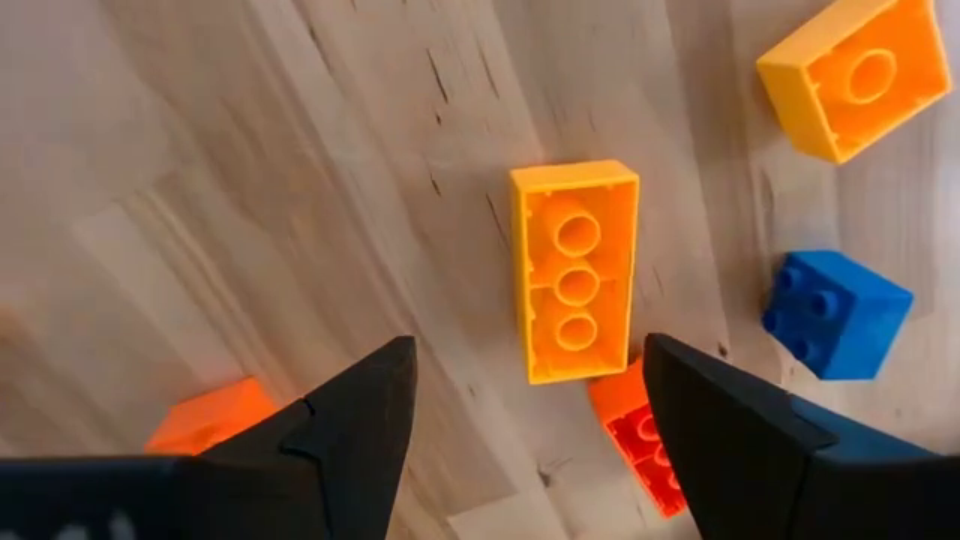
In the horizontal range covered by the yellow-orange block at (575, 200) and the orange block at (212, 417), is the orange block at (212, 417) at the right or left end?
Left

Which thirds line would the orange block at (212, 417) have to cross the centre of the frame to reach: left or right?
Right

